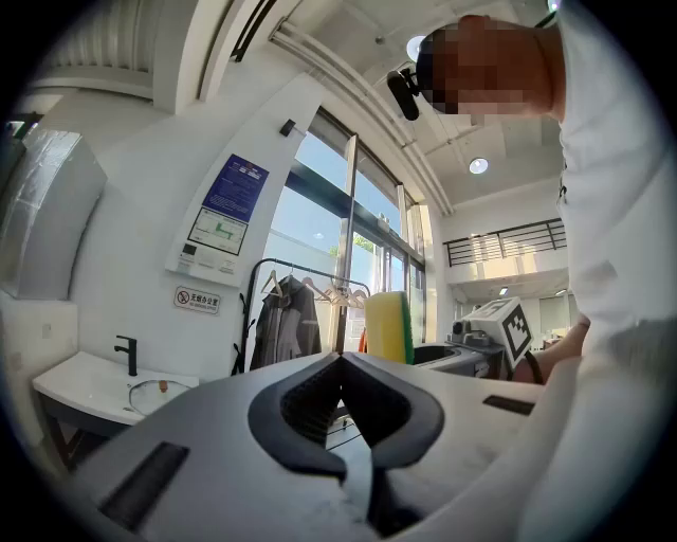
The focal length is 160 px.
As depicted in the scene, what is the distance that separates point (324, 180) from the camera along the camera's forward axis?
1.736 metres

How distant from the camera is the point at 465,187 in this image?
371.3 cm

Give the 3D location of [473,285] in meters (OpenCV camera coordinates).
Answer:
(3.561, 0.336, 3.482)

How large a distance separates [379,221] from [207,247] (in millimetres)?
2215

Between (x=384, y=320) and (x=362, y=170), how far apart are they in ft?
10.549

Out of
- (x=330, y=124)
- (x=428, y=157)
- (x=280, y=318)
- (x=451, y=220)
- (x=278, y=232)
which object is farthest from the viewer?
(x=451, y=220)

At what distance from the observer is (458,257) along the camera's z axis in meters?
3.758

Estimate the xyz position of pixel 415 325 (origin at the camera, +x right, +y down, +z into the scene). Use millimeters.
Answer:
(1533, 1064, 2934)

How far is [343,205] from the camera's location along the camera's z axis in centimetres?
188.9

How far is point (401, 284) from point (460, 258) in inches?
96.89

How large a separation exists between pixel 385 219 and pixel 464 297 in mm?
3483

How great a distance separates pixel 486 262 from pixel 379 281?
323.6cm

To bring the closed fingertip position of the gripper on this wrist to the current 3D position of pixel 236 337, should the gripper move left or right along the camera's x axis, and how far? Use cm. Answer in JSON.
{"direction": "left", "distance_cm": 60.4}

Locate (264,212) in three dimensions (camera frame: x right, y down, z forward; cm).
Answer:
(-50.6, -41.5, 100.0)

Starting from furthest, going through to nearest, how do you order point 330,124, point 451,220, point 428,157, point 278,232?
1. point 451,220
2. point 428,157
3. point 330,124
4. point 278,232

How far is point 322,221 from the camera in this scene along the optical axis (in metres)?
1.825

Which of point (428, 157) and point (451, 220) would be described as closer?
point (428, 157)

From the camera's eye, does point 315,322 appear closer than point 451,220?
Yes

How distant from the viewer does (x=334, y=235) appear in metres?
1.925

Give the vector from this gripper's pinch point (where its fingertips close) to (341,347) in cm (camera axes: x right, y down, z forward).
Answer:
(1.8, 76.9, 153.4)

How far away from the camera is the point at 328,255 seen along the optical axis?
5.932ft

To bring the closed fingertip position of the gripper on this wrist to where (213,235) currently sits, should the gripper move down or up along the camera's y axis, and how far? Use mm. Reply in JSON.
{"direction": "up", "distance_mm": 267}

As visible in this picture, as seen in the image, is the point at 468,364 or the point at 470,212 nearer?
the point at 468,364

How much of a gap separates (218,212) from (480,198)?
18.629 ft

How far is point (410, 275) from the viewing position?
9.887 ft

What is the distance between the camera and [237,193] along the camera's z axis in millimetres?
875

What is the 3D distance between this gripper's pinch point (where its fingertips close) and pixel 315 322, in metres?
0.792
